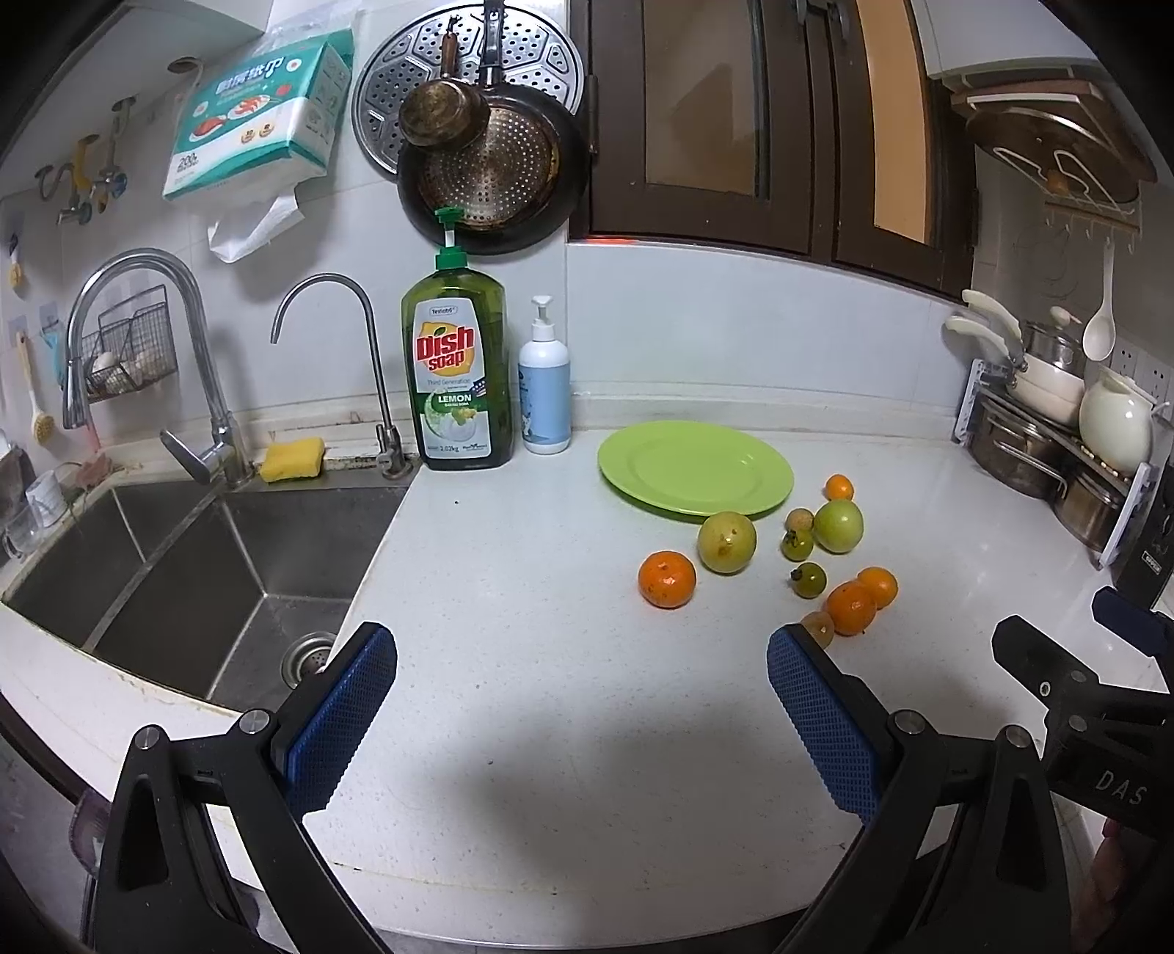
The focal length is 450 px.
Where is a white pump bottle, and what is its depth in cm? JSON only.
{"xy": [545, 386], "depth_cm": 49.1}
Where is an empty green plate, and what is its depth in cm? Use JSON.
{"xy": [695, 470], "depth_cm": 49.7}
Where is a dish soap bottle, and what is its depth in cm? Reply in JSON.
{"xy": [457, 382], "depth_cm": 44.7}
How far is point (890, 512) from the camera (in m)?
0.434
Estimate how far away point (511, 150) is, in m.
0.385
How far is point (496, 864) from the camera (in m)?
0.164
